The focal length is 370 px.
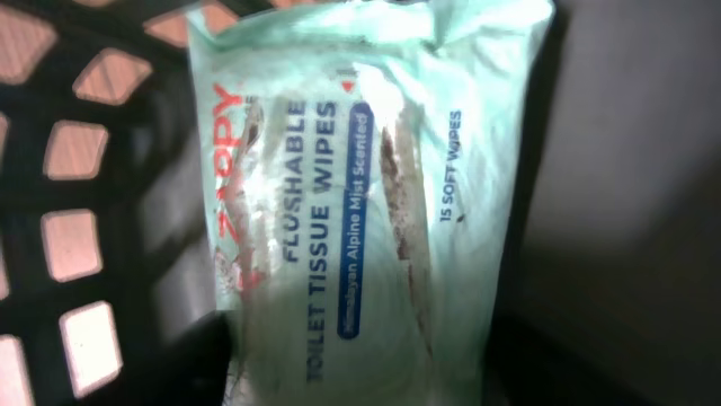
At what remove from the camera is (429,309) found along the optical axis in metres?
0.079

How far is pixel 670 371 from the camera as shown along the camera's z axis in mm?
85

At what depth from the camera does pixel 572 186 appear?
86 mm

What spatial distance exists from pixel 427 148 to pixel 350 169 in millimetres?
16

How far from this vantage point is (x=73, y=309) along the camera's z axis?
10.7 centimetres

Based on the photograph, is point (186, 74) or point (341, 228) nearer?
point (341, 228)

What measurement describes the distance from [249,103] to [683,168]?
0.093 meters

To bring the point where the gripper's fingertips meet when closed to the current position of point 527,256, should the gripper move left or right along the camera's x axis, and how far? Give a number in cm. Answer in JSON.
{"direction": "right", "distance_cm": 4.2}

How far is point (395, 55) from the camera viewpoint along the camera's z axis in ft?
0.235

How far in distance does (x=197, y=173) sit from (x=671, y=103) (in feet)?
0.413

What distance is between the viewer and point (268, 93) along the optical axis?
71mm

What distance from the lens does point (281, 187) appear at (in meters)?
0.073

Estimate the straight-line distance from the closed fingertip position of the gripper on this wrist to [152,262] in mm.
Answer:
77

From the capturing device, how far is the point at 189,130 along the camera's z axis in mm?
114

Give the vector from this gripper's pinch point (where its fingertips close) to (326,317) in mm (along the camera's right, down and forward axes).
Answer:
(-7, -10, -18)

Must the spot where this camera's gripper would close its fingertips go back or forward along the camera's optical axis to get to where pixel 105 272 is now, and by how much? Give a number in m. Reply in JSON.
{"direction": "forward", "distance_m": 0.020}

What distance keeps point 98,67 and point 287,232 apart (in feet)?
0.221

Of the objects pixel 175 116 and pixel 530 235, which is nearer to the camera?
pixel 530 235

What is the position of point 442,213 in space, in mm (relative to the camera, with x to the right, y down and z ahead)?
(16, 2, 74)

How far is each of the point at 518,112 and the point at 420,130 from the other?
0.80 inches

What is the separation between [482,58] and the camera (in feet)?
0.233

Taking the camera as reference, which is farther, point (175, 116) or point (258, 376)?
point (175, 116)

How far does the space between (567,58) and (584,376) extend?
66mm

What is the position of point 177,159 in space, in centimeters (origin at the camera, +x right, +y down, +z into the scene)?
(-6.0, -1.4, 11.7)

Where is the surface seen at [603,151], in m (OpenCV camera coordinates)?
(0.055, -0.012, 0.083)
